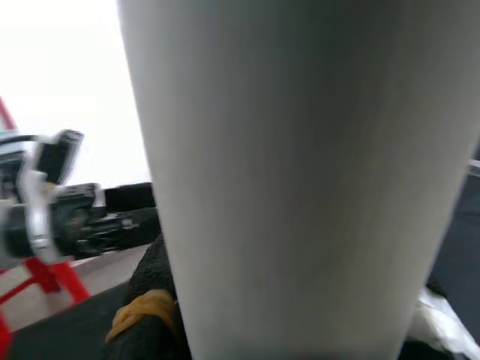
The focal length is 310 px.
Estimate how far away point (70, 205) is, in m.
0.234
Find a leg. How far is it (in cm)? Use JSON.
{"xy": [300, 173], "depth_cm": 4.5}
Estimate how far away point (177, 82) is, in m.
0.045
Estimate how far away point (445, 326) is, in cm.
6.3
